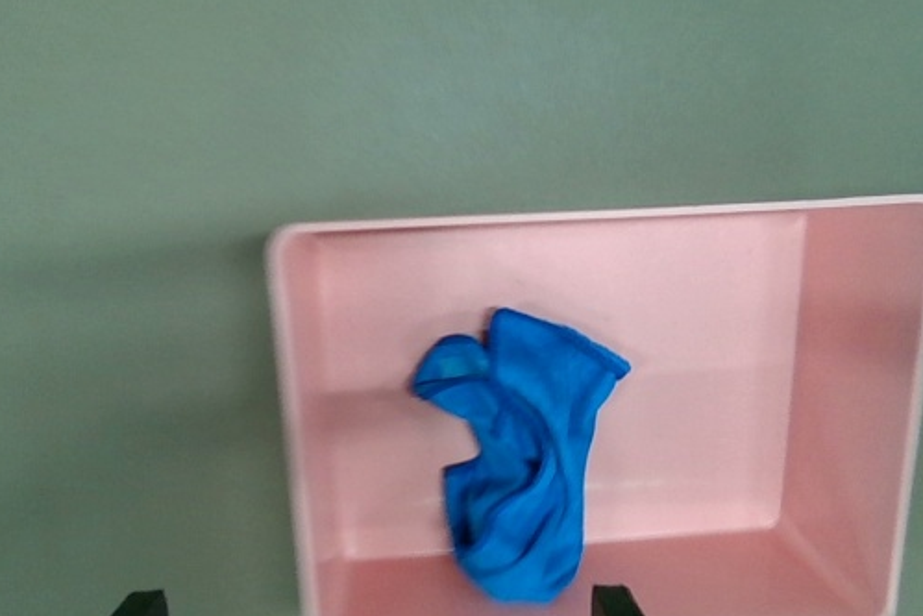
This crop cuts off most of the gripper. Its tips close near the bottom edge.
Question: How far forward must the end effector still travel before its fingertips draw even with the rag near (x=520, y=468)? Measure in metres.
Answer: 0.256m from the fingertips.

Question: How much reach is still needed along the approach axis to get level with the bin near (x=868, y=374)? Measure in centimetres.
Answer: About 22.9cm.

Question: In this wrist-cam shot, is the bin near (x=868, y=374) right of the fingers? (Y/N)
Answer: Y

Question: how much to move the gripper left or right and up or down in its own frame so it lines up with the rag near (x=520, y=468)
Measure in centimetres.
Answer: The gripper should go 6.8cm right and 4.7cm down.

